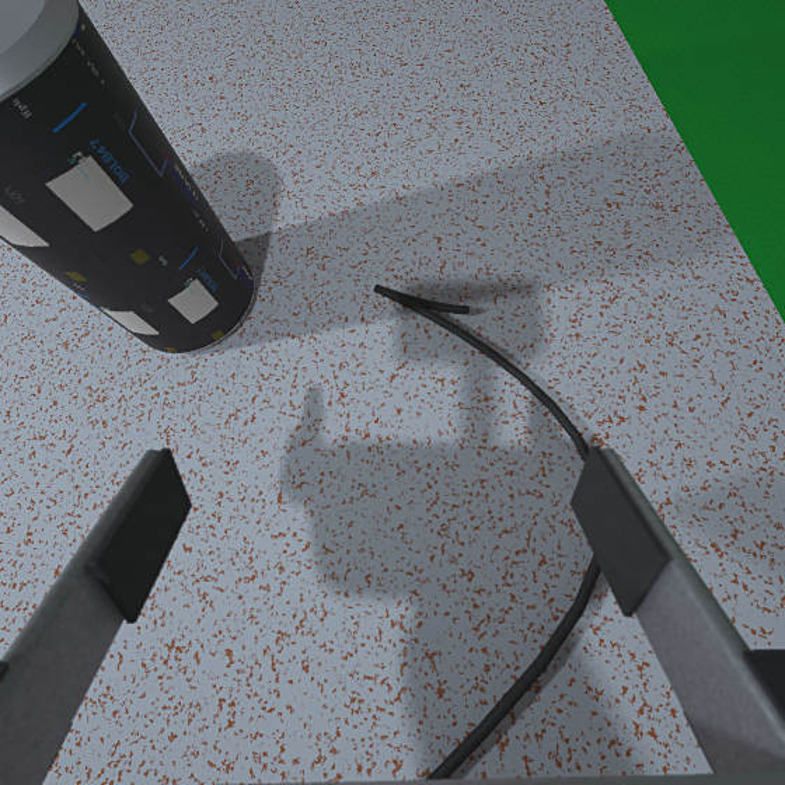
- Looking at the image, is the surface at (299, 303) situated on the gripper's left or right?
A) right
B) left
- B) left
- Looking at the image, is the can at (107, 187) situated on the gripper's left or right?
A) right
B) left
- B) left
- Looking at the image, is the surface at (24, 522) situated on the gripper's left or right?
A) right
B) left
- B) left
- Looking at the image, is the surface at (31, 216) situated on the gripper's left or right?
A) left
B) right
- A) left
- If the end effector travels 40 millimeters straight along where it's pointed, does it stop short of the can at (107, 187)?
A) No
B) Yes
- B) Yes
